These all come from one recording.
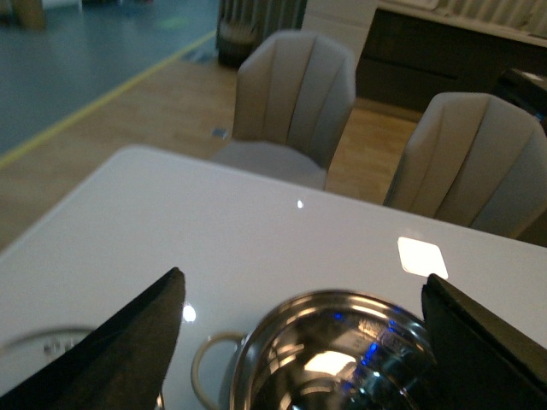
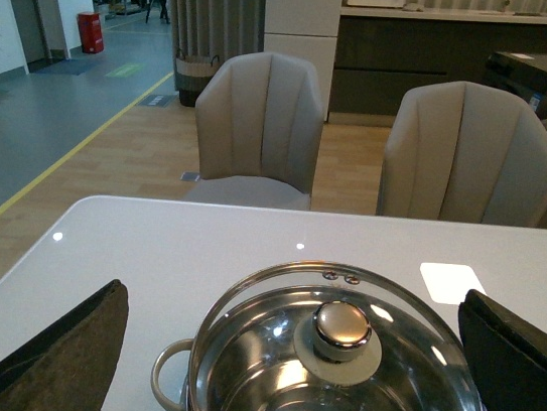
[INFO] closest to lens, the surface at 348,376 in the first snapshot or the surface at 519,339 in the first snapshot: The surface at 519,339 in the first snapshot.
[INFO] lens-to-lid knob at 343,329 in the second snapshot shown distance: 30.2 centimeters.
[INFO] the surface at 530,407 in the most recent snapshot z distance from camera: 7.9 centimeters.
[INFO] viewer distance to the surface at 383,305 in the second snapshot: 38.9 centimeters.
